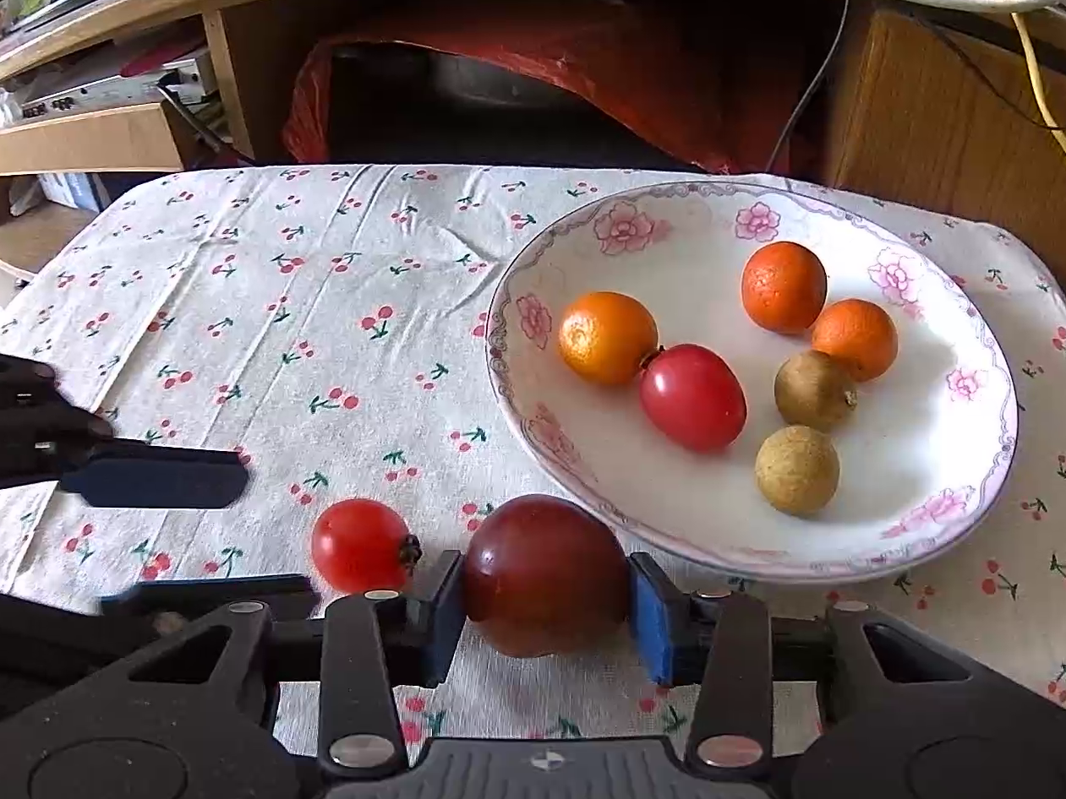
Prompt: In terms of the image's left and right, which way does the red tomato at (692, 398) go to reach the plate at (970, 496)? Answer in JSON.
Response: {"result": "right"}

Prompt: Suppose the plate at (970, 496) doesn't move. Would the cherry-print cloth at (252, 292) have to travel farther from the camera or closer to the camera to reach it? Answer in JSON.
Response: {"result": "closer"}

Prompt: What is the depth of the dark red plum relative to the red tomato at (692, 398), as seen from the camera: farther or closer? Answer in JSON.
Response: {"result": "closer"}

